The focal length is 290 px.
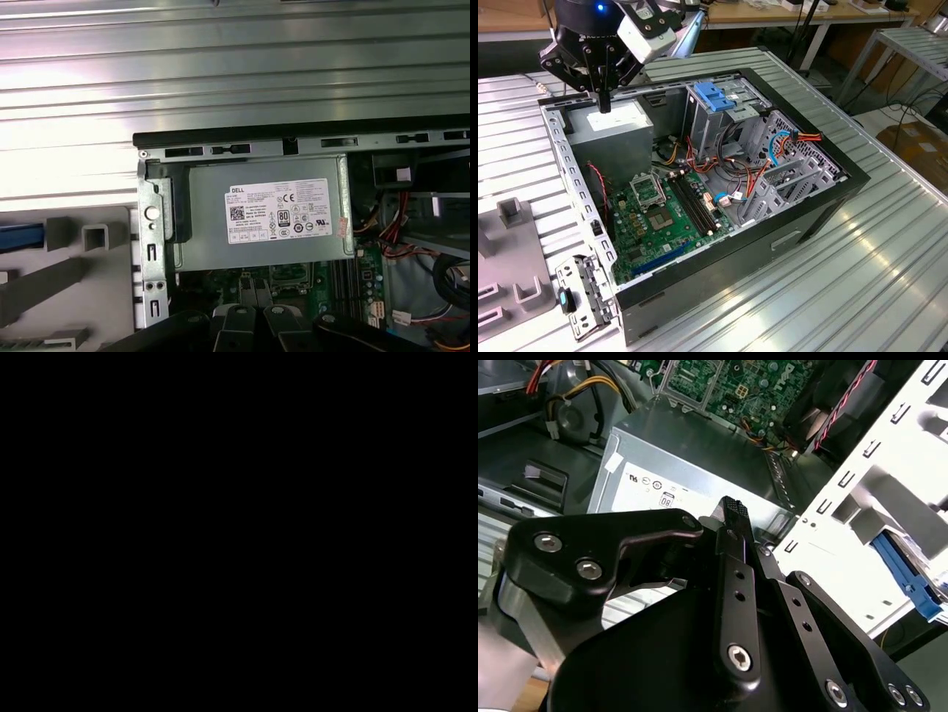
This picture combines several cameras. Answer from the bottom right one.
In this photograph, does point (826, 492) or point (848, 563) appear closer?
point (826, 492)

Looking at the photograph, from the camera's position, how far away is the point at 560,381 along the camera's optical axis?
307 millimetres

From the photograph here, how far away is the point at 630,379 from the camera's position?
302 millimetres

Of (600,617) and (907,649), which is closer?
(600,617)

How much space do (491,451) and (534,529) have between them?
10.38 inches

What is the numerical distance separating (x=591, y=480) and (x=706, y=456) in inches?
5.76

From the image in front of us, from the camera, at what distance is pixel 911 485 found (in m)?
0.35

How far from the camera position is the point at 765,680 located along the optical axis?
70mm

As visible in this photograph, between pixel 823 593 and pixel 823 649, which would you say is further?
pixel 823 593

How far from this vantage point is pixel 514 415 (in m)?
0.27

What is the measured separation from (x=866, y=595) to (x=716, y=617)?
474mm

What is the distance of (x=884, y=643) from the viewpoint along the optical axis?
175.6 cm

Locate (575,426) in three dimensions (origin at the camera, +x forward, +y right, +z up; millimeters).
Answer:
(333, -158, 125)

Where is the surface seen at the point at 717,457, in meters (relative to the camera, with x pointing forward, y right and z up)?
(0.231, 0.004, 0.061)

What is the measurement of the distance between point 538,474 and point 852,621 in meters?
0.22

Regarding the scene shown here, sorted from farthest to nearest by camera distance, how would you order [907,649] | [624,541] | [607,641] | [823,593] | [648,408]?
[907,649] → [648,408] → [823,593] → [624,541] → [607,641]

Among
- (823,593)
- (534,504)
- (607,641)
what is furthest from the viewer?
(534,504)

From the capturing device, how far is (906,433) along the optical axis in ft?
1.06

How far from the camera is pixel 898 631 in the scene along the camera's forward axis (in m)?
1.68

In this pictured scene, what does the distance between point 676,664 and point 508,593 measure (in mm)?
47

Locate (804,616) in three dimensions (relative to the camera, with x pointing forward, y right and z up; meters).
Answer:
(0.089, 0.028, -0.025)

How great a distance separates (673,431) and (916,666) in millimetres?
2181

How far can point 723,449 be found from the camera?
25.5 cm
